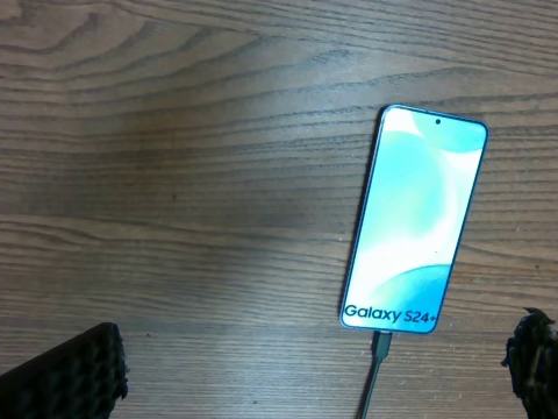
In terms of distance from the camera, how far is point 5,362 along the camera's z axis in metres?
0.269

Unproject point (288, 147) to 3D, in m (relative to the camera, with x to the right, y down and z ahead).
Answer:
(0.007, -0.040, 0.245)

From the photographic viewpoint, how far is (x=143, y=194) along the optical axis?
0.811 ft

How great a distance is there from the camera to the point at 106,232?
9.91 inches

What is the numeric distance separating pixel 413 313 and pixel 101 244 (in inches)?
8.67

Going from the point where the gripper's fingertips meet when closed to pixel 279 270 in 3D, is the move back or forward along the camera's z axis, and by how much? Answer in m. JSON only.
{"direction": "forward", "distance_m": 0.170}

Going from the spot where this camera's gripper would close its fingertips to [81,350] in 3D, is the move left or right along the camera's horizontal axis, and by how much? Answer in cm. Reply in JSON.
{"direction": "left", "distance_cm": 4.7}

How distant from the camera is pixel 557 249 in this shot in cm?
27.4

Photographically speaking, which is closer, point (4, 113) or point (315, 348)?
point (4, 113)

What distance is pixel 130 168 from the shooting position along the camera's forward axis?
0.243 meters

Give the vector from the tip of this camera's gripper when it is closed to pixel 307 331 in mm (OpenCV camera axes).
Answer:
(15, 56, 183)

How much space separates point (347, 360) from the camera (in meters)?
0.286

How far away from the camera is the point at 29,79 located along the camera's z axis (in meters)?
0.228

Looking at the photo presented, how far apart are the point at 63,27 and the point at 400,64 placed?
0.200m

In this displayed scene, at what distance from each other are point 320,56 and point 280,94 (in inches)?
1.33

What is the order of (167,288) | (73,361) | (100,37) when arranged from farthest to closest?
(167,288)
(100,37)
(73,361)

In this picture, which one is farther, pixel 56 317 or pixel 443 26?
pixel 56 317

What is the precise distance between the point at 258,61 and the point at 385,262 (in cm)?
15.6

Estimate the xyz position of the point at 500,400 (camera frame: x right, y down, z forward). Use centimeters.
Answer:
(18.9, 16.3, 30.6)

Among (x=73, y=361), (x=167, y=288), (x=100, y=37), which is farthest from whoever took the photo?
(x=167, y=288)

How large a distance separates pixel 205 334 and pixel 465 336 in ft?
0.660

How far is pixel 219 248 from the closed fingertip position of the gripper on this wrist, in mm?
170

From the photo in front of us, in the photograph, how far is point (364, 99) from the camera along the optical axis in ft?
0.787

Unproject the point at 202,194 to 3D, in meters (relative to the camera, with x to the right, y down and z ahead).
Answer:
(-0.049, -0.009, 0.249)

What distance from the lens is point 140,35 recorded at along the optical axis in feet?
0.739

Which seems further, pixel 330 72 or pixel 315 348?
pixel 315 348

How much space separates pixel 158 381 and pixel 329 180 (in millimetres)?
190
